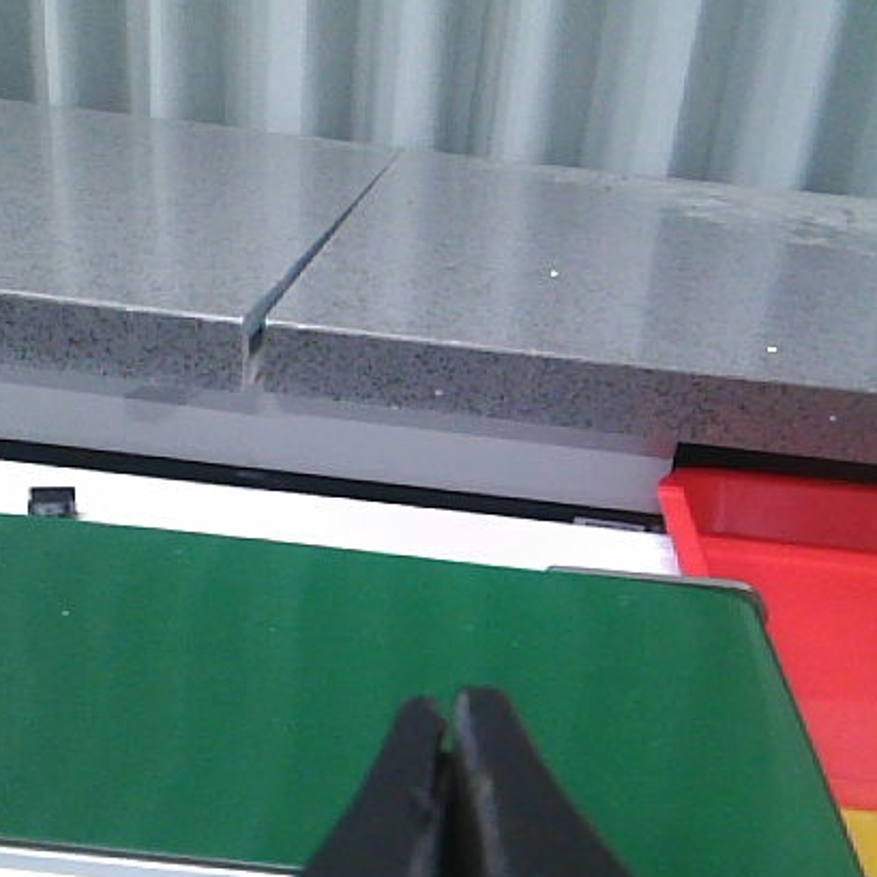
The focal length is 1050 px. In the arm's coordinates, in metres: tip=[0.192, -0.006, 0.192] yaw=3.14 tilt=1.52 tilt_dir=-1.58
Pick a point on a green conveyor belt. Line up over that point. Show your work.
Green conveyor belt: at (63, 682)
Going straight down, the gripper lands: below the picture
Gap right in the picture ~ -0.107 m
Gap up in the picture ~ 0.156 m
Picture right, in the arm's axes = (cos(yaw), sin(yaw)) = (cos(3.14), sin(3.14)) = (-1.000, 0.002)
Picture up, in the arm's axes = (-sin(yaw), cos(yaw)) = (-0.002, -1.000)
Move = gap right * picture right + gap up * picture up = -0.107 * (-1.000, 0.002) + 0.156 * (-0.002, -1.000) = (0.107, -0.156) m
Goal = tip + move = (0.192, -0.006) + (0.107, -0.156) = (0.299, -0.162) m
Distance to move = sqrt(0.107**2 + (-0.156)**2) = 0.189 m
Lined up already (within 0.02 m)? 0.189 >= 0.02, so no
